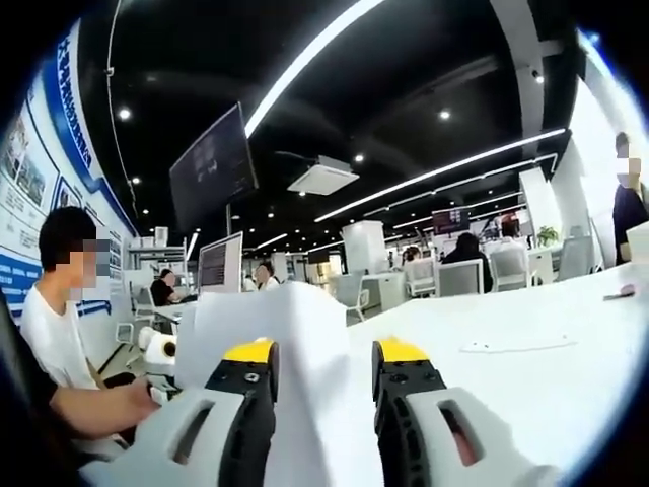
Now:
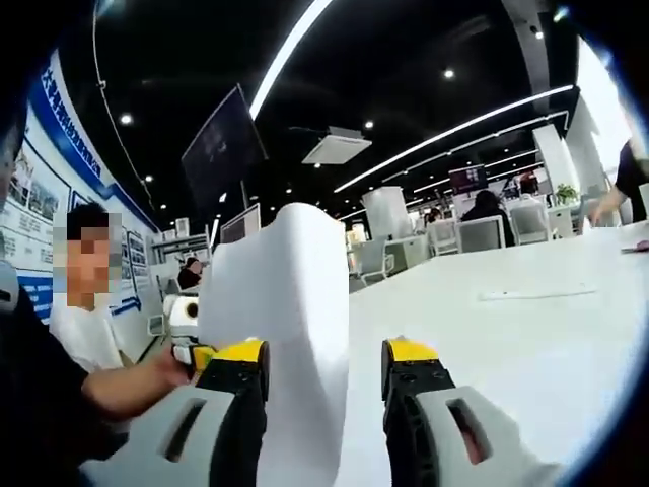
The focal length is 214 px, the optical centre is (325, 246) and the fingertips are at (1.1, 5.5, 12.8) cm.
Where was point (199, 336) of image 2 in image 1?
[175, 375]
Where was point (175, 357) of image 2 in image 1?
[154, 397]
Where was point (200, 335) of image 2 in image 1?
[176, 374]
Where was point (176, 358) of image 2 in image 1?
[156, 398]
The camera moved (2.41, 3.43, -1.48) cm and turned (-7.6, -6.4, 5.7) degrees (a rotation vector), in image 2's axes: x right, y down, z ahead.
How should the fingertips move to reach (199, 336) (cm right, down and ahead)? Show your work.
Match in image 1: (175, 375)
Lens distortion: too large to triangulate
Estimated depth ~ 25.1 cm
Right of the camera ~ -18.2 cm
Down from the camera ~ 13.0 cm
From the fingertips = (right, down, depth) - fingertips = (-18.2, 13.0, 25.1) - (1.1, 5.5, 12.8) = (-19.3, 7.5, 12.3) cm
Between the fingers? no
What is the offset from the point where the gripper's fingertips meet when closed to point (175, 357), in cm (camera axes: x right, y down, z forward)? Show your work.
Match in image 1: (154, 397)
Lens distortion: too large to triangulate
Estimated depth ~ 21.8 cm
Right of the camera ~ -21.2 cm
Down from the camera ~ 15.8 cm
From the fingertips = (right, down, depth) - fingertips = (-21.2, 15.8, 21.8) - (1.1, 5.5, 12.8) = (-22.3, 10.3, 9.0) cm
Between the fingers? no
